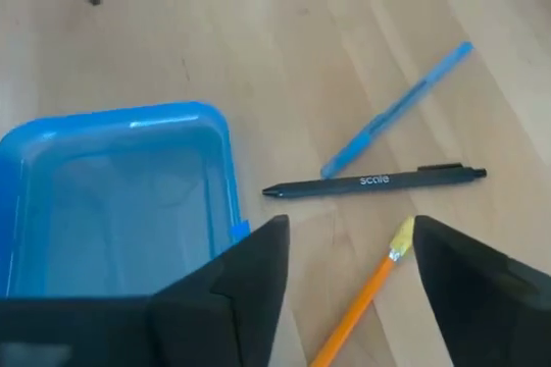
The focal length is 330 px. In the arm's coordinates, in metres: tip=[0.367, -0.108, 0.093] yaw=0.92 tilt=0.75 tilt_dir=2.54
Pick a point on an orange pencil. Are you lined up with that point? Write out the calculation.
Orange pencil: pixel (360, 296)
Where the gripper would land if it went straight down: (345, 277)
Offset right in the image ≈ 0.008 m
Offset up in the image ≈ -0.010 m
Image right, in the arm's axes = (cos(yaw), sin(yaw)) = (cos(0.92), sin(0.92)) = (0.606, 0.796)
Image up, in the arm's axes = (-sin(yaw), cos(yaw)) = (-0.796, 0.606)
Move = offset right × image right + offset up × image up = 0.008 × (0.606, 0.796) + (-0.010) × (-0.796, 0.606) = (0.013, 0.000) m
Target = tip + move = (0.367, -0.108) + (0.013, 0.000) = (0.380, -0.108) m
Distance to move = √(0.013² + 0.000²) = 0.013 m
Lined up (within 0.02 m)? 0.013 < 0.02, so yes
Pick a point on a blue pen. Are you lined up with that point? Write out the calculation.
Blue pen: pixel (403, 103)
Where the gripper would land if it went straight down: (345, 277)
Offset right in the image ≈ 0.046 m
Offset up in the image ≈ 0.124 m
Image right, in the arm's axes = (cos(yaw), sin(yaw)) = (cos(0.92), sin(0.92)) = (0.606, 0.796)
Image up, in the arm's axes = (-sin(yaw), cos(yaw)) = (-0.796, 0.606)
Move = offset right × image right + offset up × image up = 0.046 × (0.606, 0.796) + 0.124 × (-0.796, 0.606) = (-0.071, 0.112) m
Target = tip + move = (0.367, -0.108) + (-0.071, 0.112) = (0.296, 0.004) m
Distance to move = √((-0.071)² + 0.112²) = 0.133 m
Lined up (within 0.02 m)? 0.133 ≥ 0.02, so no
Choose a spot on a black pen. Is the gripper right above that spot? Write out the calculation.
Black pen: pixel (376, 181)
Where the gripper would land if it went straight down: (345, 277)
Offset right in the image ≈ 0.021 m
Offset up in the image ≈ 0.060 m
Image right, in the arm's axes = (cos(yaw), sin(yaw)) = (cos(0.92), sin(0.92)) = (0.606, 0.796)
Image up, in the arm's axes = (-sin(yaw), cos(yaw)) = (-0.796, 0.606)
Move = offset right × image right + offset up × image up = 0.021 × (0.606, 0.796) + 0.060 × (-0.796, 0.606) = (-0.035, 0.053) m
Target = tip + move = (0.367, -0.108) + (-0.035, 0.053) = (0.332, -0.055) m
Distance to move = √((-0.035)² + 0.053²) = 0.064 m
Lined up (within 0.02 m)? 0.064 ≥ 0.02, so no
